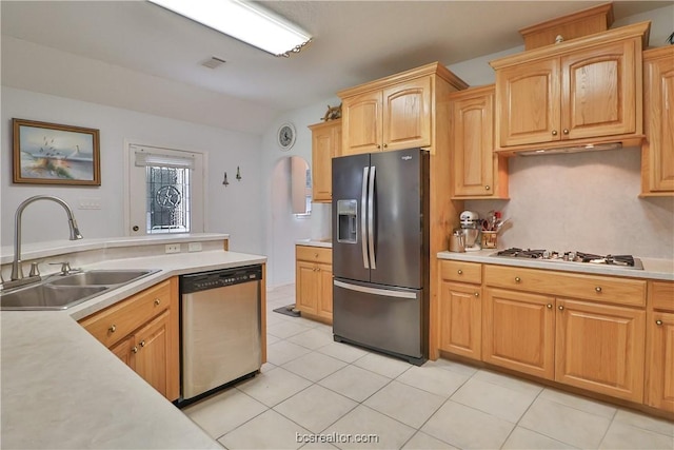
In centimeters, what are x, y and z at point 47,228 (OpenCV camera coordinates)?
(-289, 3, 349)

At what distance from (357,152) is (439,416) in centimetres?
224

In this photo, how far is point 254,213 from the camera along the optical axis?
5.30 metres

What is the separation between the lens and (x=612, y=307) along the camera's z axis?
6.95 ft

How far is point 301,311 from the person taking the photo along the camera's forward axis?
3.99 meters

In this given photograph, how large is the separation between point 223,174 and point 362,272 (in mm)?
2857

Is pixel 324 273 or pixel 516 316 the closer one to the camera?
pixel 516 316

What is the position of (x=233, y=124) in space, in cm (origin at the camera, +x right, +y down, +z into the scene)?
(-145, -140, 489)

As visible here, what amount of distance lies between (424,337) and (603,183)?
177 cm

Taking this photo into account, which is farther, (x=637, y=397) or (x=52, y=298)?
(x=637, y=397)

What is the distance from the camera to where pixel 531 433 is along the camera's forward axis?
190cm

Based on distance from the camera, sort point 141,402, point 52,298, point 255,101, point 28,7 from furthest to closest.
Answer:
point 255,101, point 28,7, point 52,298, point 141,402

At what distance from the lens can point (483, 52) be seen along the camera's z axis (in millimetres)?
3070

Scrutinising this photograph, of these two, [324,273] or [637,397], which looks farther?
[324,273]

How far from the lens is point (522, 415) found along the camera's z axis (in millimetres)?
2070

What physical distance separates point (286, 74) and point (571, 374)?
11.5 ft

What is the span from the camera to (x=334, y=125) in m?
3.92

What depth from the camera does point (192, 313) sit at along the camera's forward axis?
6.93 ft

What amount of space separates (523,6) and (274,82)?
96.3 inches

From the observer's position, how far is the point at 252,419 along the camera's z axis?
2.04m

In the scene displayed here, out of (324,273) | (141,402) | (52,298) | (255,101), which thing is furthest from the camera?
(255,101)

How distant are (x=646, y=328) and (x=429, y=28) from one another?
2.46 meters

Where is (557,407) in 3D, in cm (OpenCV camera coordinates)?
(137, 113, 216)
